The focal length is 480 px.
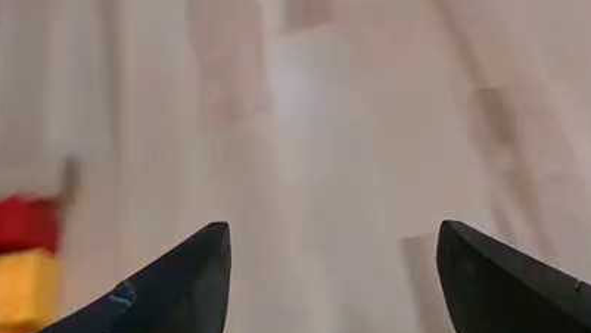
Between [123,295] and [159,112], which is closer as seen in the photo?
[123,295]

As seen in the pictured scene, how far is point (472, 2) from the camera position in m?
0.257

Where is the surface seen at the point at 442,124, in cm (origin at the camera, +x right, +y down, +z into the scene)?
(7.1, -2.0, 23.1)

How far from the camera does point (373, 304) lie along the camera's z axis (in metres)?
0.204

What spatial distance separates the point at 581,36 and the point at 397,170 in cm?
11.7

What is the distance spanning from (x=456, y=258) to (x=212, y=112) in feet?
0.613

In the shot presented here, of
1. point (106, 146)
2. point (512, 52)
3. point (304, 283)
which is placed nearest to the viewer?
point (304, 283)

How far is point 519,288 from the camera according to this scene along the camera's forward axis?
7.5 cm

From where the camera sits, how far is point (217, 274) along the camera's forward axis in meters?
0.089

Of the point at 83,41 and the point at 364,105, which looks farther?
the point at 83,41

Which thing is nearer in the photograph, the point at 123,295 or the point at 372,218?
the point at 123,295

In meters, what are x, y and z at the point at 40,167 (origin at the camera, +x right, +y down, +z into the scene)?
(-0.140, 0.000, 0.264)

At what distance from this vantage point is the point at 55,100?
285 millimetres

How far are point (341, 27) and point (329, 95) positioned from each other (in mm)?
44

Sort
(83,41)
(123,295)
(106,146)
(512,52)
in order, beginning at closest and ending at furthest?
(123,295)
(512,52)
(106,146)
(83,41)

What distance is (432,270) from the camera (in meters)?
0.205

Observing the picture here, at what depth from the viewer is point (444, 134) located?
229 mm

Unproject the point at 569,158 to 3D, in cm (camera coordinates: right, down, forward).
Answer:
(12.3, -0.4, 21.3)

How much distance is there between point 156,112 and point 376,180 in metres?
0.127

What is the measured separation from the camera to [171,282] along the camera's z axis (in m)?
0.074

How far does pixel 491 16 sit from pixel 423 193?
0.106 meters

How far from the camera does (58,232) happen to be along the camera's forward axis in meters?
0.245

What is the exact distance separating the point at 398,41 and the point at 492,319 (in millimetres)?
197
